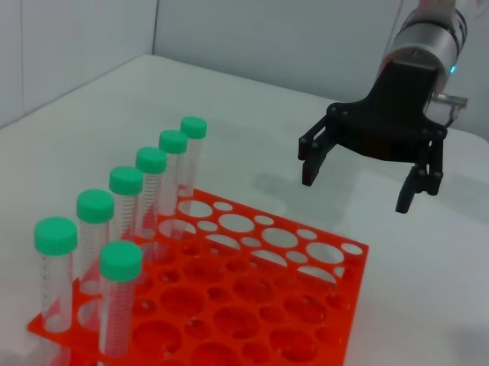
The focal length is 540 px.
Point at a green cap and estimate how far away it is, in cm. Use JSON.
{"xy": [55, 232], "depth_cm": 26.8}
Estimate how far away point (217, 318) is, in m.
0.34
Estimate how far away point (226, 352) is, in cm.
31.8
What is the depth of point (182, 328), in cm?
32.1
